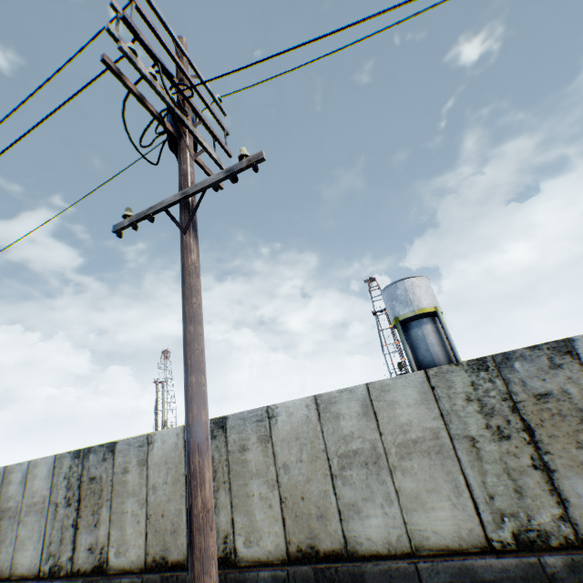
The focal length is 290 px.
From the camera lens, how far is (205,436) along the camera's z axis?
8.61ft

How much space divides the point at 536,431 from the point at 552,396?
0.67 m

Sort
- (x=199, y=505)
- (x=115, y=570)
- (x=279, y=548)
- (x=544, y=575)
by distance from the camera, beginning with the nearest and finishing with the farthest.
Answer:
(x=199, y=505) → (x=544, y=575) → (x=279, y=548) → (x=115, y=570)

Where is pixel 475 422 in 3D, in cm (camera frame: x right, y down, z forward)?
(339, 241, 538)

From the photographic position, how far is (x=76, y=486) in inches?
328

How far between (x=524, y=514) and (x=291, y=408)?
172 inches

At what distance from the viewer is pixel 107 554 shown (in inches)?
286

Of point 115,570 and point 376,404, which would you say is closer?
point 376,404

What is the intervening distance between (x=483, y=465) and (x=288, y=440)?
3.73 m

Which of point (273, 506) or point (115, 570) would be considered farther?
point (115, 570)

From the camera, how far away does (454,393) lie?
5652 mm

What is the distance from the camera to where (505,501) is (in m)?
4.88

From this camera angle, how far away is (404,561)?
5.08 metres

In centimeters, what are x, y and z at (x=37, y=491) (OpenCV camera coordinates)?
(-767, 604, 881)

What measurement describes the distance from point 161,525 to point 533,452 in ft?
26.4

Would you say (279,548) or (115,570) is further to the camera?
(115,570)

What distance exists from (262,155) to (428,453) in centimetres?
586

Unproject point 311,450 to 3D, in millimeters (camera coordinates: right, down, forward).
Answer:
(441, 3423, 6277)

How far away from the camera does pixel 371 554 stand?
5.32m

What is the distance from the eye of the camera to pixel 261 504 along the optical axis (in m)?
6.30

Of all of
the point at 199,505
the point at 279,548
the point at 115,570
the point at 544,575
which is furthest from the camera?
the point at 115,570

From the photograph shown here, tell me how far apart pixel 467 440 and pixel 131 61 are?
767 centimetres

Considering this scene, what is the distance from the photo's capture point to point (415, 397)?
5.87 metres
